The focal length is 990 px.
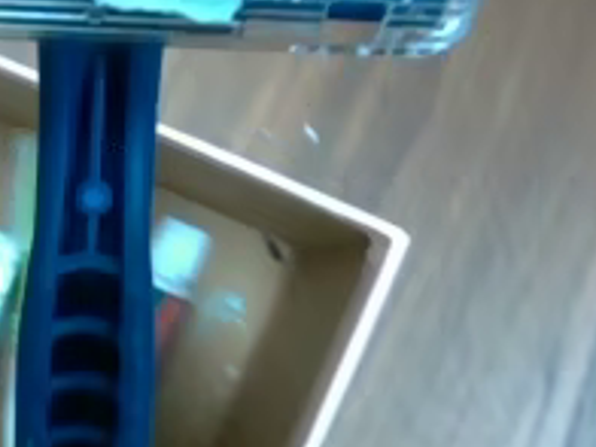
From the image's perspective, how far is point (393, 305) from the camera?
0.354 meters

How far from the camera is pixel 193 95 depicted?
342mm

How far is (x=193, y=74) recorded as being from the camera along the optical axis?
1.126 ft

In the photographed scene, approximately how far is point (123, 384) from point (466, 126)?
29.3 centimetres

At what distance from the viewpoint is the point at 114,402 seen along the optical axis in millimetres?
81

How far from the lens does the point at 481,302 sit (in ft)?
1.186

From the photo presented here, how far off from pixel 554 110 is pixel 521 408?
10.2 cm

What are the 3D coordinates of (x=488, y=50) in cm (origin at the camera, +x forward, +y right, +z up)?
(36.5, 6.0, 5.7)

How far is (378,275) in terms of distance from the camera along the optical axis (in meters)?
0.249

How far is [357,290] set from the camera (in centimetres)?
25.4

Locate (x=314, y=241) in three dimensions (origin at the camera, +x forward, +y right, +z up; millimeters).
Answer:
(307, 4, -6)

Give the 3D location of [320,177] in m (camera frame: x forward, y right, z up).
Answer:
(0.350, 0.006, 0.015)

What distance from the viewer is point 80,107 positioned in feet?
0.262

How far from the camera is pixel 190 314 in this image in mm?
336
